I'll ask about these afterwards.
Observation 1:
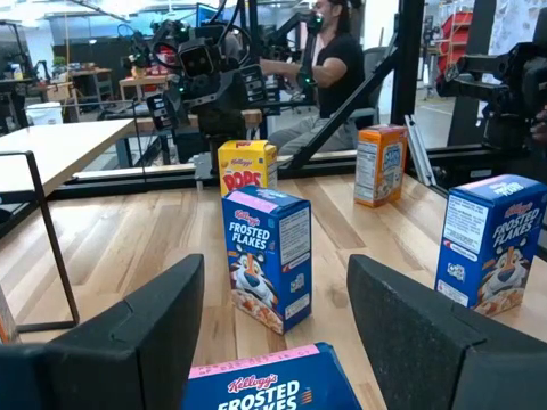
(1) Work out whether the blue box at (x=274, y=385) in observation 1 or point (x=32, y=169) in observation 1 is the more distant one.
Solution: Point (x=32, y=169) in observation 1 lies farther out.
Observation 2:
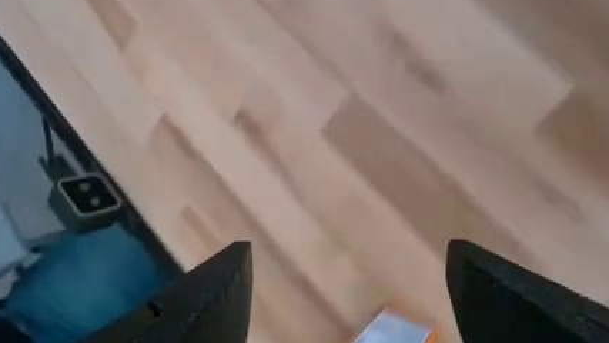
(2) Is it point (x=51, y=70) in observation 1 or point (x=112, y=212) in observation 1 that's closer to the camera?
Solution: Should be point (x=112, y=212) in observation 1.
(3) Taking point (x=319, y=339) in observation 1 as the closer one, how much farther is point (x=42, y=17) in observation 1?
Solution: By about 3.300 m.
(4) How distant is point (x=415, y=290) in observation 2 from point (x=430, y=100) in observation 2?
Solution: Straight line: 0.130 m.
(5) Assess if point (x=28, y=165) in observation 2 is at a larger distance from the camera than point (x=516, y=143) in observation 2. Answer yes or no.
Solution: Yes.
